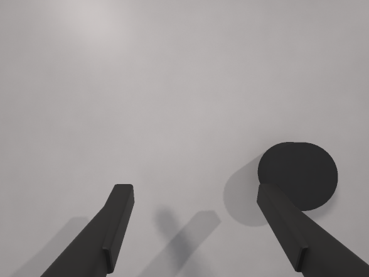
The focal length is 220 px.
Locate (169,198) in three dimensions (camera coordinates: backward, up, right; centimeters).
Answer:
(-14.7, -4.1, -1.0)

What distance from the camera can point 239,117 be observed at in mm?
145

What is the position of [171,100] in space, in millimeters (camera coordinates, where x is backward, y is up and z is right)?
(-147, 26, -9)

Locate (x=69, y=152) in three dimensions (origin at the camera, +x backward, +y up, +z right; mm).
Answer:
(-151, -10, -82)

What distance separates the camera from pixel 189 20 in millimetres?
147

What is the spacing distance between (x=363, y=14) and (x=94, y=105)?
0.610ft

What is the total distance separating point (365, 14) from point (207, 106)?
0.116 m

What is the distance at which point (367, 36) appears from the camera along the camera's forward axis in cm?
14.1

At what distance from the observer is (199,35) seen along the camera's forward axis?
0.481 feet

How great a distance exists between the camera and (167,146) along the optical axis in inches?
5.79

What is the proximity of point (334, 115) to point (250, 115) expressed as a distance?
0.053 m

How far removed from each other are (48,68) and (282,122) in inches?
6.54

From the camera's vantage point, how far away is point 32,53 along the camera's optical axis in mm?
153

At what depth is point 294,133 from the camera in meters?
0.143

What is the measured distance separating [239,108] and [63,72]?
126 millimetres

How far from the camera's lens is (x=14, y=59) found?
0.504 feet

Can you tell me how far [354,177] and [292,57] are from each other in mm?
88

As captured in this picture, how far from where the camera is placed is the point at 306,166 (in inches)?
4.91
